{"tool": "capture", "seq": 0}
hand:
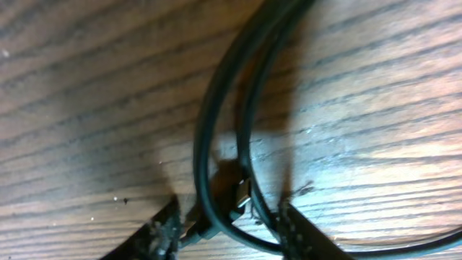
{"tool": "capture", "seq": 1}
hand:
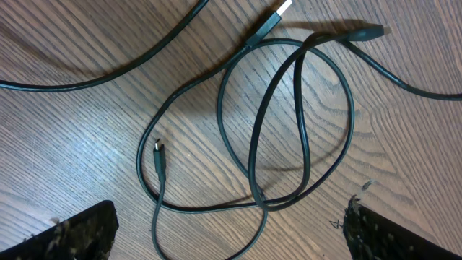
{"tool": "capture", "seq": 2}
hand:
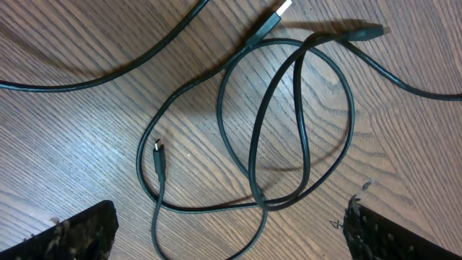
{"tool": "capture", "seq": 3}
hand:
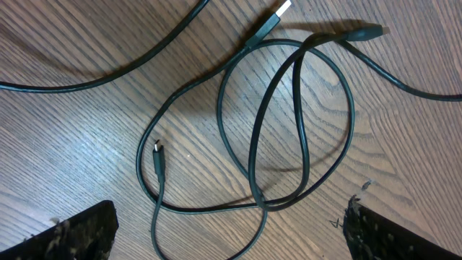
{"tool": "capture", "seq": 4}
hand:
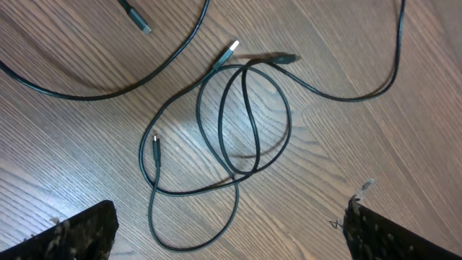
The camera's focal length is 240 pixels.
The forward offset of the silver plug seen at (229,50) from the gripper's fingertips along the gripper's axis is 0.208 m.
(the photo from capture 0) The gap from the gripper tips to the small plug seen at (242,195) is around 0.016 m.
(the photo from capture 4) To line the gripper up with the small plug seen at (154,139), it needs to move 0.088 m left.
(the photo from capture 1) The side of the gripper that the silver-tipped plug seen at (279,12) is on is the right.
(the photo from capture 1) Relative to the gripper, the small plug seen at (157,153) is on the left.
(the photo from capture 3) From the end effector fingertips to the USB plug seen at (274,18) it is 0.132 m.
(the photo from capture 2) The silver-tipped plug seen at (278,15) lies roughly 0.133 m from the fingertips.
